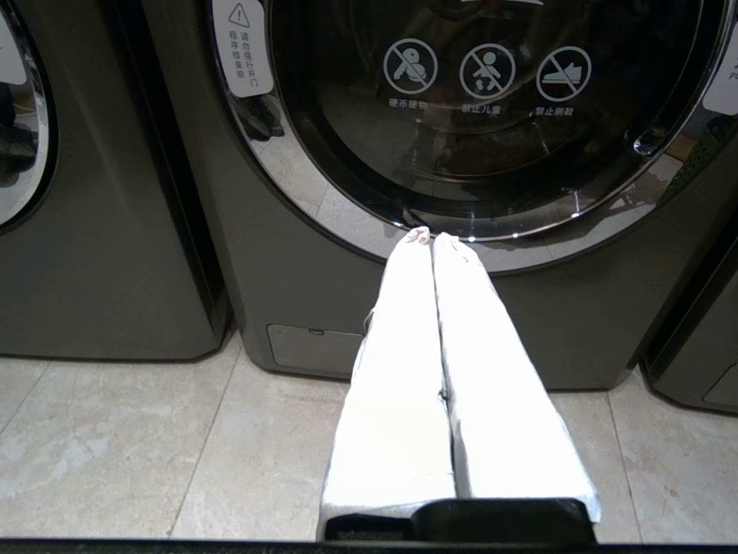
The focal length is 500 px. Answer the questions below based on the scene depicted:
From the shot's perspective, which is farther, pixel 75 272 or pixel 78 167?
pixel 75 272

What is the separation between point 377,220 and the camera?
0.598 metres

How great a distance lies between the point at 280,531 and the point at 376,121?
0.571 m

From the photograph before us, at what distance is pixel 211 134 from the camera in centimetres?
56.1

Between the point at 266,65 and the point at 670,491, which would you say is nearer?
the point at 266,65

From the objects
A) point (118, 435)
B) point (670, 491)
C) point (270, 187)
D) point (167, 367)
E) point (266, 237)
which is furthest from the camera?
point (167, 367)

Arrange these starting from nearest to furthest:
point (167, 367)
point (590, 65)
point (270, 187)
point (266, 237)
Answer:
point (590, 65)
point (270, 187)
point (266, 237)
point (167, 367)

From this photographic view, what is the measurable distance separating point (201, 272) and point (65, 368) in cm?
33.3

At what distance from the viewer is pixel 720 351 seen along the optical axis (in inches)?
28.47

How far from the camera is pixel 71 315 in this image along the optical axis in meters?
0.813

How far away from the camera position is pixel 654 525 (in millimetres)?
704

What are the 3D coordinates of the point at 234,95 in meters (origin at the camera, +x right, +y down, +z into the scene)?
(-0.135, -0.182, 0.513)

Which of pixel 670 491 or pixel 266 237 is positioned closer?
pixel 266 237

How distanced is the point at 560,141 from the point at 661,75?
0.353 feet

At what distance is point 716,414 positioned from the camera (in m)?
0.828

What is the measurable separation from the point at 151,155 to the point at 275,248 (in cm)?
18.8

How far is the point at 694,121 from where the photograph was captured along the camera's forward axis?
1.613ft

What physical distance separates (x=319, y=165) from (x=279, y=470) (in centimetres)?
48.0

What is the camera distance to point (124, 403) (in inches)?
33.77

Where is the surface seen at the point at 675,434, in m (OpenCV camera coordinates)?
(0.501, 0.257, 0.804)

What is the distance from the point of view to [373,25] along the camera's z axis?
468 millimetres

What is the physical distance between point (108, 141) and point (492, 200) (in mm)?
452

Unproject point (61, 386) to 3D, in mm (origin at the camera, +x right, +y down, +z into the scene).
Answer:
(-528, 188, 880)
